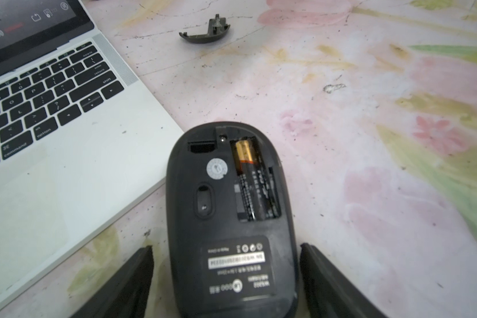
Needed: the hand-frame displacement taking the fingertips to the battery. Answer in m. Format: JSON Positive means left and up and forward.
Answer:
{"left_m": -0.013, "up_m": 0.031, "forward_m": 0.015}
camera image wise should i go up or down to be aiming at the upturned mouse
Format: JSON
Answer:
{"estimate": "up"}
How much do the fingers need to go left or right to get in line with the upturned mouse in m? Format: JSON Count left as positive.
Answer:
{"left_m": -0.001}
